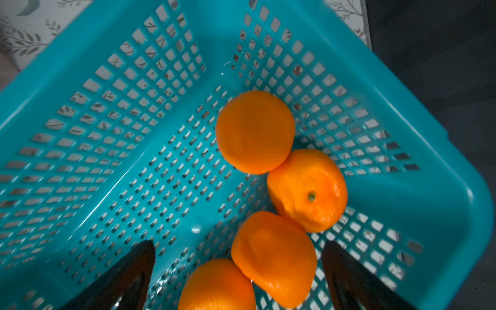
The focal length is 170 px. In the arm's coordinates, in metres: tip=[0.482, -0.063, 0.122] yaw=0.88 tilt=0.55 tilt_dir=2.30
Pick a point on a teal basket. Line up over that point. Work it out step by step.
Teal basket: at (107, 133)
Going straight down, the gripper lands at: (233, 208)
Gap right in the image ≈ -0.103 m
Gap up in the image ≈ 0.067 m
Image right, in the arm's axes = (cos(yaw), sin(yaw)) = (cos(0.88), sin(0.88)) = (0.637, 0.771)
Image up, in the arm's axes = (-sin(yaw), cos(yaw)) = (-0.771, 0.637)
Move = gap right × image right + gap up × image up = -0.103 × (0.637, 0.771) + 0.067 × (-0.771, 0.637) = (-0.117, -0.037) m
Target = tip + move = (0.482, -0.063) + (-0.117, -0.037) = (0.365, -0.100) m
Distance to move = √((-0.117)² + (-0.037)²) = 0.123 m
Lined up to begin with (within 0.02 m)? 0.123 ≥ 0.02, so no
